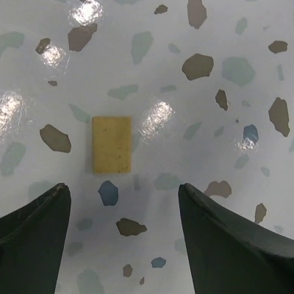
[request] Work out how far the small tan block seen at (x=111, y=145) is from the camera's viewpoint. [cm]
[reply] I'd say 16.2 centimetres.
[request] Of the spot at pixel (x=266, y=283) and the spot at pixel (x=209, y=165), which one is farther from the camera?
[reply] It's the spot at pixel (x=209, y=165).
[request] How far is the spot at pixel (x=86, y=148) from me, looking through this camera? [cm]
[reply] The camera is 17.1 centimetres from the spot at pixel (x=86, y=148).
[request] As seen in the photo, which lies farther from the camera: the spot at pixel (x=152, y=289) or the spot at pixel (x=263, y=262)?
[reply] The more distant is the spot at pixel (x=152, y=289).
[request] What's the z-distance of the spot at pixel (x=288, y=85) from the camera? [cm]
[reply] The spot at pixel (x=288, y=85) sits about 20.2 centimetres away.
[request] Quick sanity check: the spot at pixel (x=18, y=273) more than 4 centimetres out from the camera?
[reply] Yep.
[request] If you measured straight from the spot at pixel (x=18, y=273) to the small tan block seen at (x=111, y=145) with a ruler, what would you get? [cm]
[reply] ~9.2 centimetres
